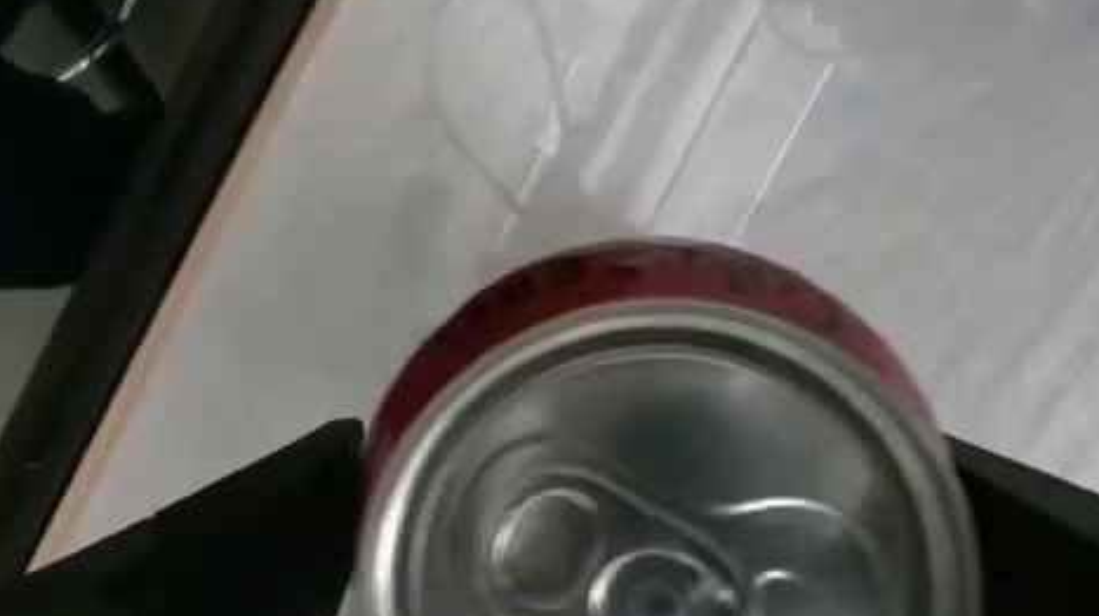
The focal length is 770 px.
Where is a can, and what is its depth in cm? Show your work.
Pixel: (669, 541)
Edge pixels: (373, 490), (958, 490)
Apparent size = 958 - 373 = 585 px
True size ~ 5.9 cm
Depth = focal length * true size / apparent size = 770 * 5.9 / 585 = 7.8 cm
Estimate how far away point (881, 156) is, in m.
0.185
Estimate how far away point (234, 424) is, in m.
0.199
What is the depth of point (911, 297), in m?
0.187
